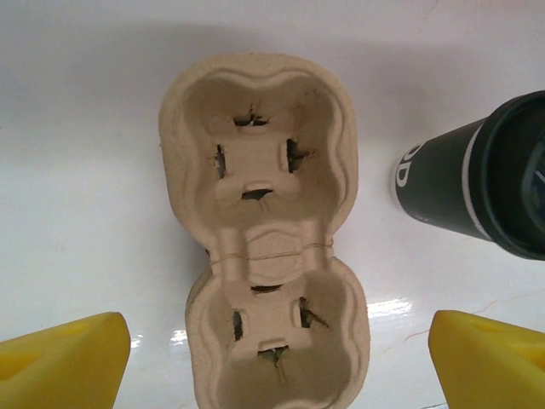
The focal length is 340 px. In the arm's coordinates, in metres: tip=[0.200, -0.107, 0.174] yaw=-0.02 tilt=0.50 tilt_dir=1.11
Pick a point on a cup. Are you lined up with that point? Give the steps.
Cup: pixel (472, 181)
Where the gripper would land: (240, 267)
Error right in the image ≈ 0.115 m
Error up in the image ≈ 0.045 m
Image right, in the arm's axes = (cos(yaw), sin(yaw)) = (cos(-0.02), sin(-0.02)) = (1.000, -0.020)
Image up, in the arm's axes = (-sin(yaw), cos(yaw)) = (0.020, 1.000)
Move = error right · image right + error up · image up = 0.115 · (1.000, -0.020) + 0.045 · (0.020, 1.000) = (0.116, 0.043) m
Target = tip + move = (0.200, -0.107) + (0.116, 0.043) = (0.316, -0.064) m
Length of the move = √(0.116² + 0.043²) = 0.124 m
Lined up (within 0.02 m)? 0.124 ≥ 0.02, so no
